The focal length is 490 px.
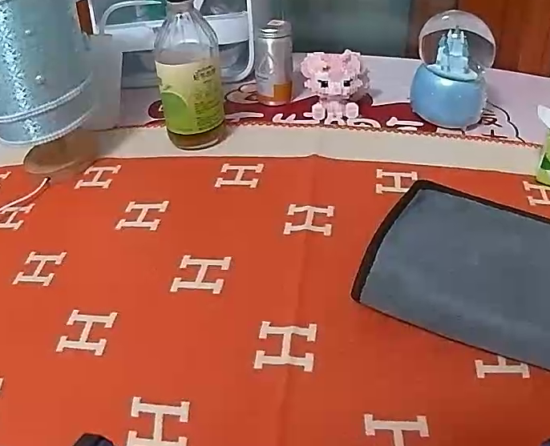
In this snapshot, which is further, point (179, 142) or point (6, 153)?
point (6, 153)

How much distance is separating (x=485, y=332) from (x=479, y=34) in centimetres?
38.6

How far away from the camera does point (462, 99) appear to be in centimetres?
58.1

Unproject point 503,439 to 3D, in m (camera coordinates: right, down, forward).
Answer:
(0.163, 0.152, 0.302)

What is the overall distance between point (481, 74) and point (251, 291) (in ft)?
1.348

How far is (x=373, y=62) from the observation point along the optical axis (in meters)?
0.783

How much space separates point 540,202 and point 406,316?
0.824 feet

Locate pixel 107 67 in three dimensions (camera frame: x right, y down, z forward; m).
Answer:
(-0.226, -0.214, 0.618)

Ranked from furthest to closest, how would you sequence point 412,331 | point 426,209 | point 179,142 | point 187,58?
1. point 179,142
2. point 187,58
3. point 426,209
4. point 412,331

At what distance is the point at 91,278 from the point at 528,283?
0.404 metres

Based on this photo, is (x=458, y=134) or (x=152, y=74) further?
(x=152, y=74)

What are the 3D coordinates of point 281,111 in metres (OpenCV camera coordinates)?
(0.006, -0.151, 0.656)

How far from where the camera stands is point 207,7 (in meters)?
0.655

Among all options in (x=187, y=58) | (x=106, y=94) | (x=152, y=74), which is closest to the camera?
(x=187, y=58)

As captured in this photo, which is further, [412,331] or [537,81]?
[537,81]

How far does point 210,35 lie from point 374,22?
1.401ft

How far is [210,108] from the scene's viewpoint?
56.3cm

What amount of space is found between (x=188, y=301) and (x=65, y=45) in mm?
316

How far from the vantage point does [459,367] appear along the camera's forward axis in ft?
1.150

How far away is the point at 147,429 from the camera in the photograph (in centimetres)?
32.8

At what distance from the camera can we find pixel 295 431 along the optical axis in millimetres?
322

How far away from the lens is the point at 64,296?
1.409 feet

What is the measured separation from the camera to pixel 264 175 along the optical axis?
1.789ft
